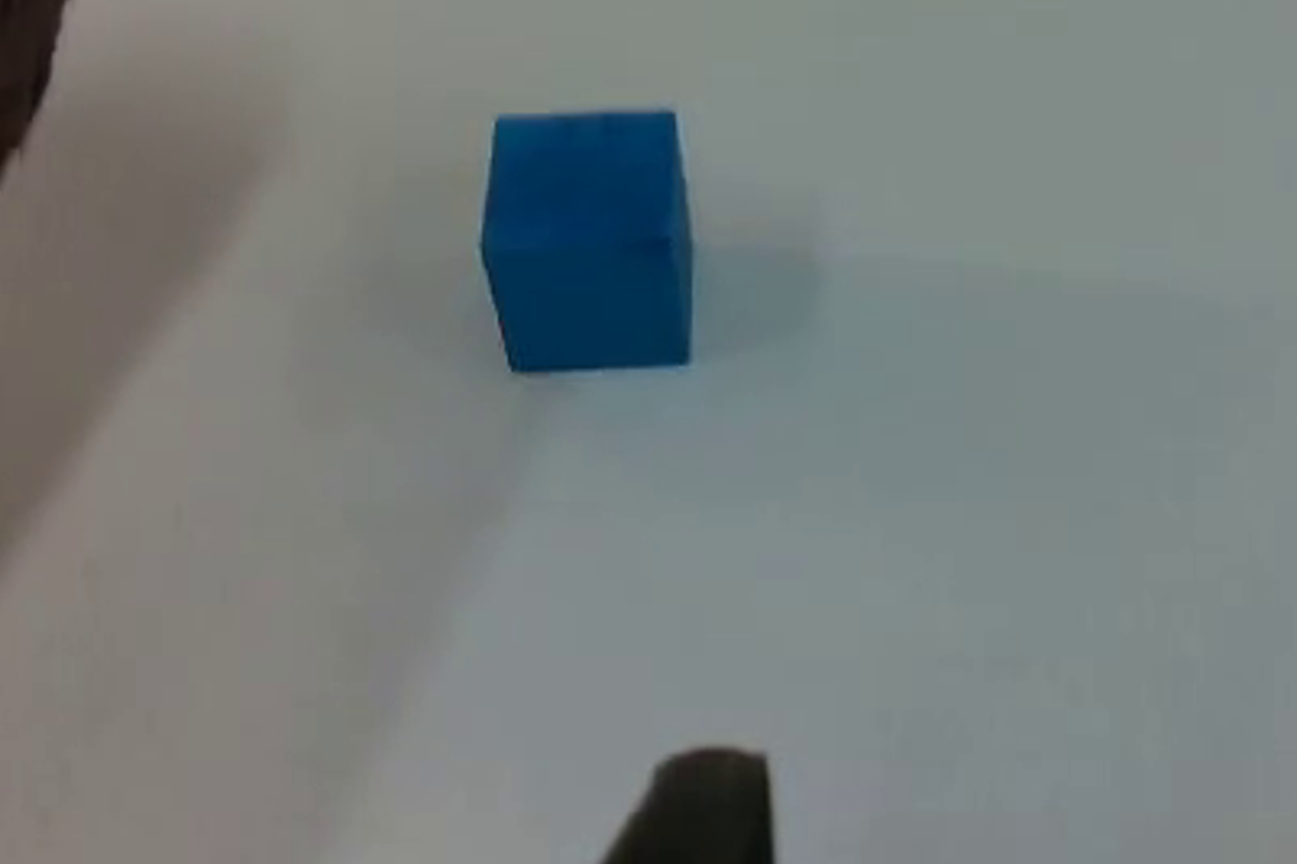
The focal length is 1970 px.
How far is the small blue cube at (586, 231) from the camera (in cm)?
50.8
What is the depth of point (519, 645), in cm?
45.8
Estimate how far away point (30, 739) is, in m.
0.444
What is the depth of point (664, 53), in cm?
59.3
